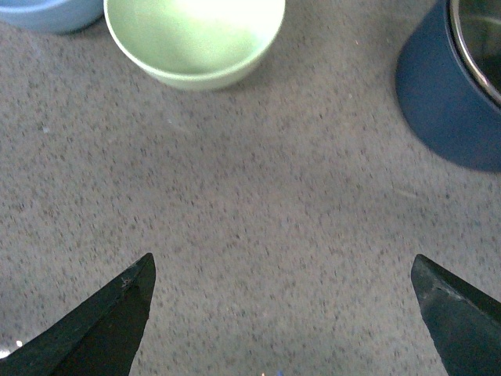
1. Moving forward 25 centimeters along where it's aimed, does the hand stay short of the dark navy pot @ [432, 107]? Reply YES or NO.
NO.
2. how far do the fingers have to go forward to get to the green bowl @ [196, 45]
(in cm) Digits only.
24
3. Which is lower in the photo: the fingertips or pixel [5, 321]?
Pixel [5, 321].
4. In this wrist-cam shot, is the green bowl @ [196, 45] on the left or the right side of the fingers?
left
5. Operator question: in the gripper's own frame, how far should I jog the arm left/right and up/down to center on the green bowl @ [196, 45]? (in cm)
left: 6 and up: 4
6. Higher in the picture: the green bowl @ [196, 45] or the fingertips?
The green bowl @ [196, 45].
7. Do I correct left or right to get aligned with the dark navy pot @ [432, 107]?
right
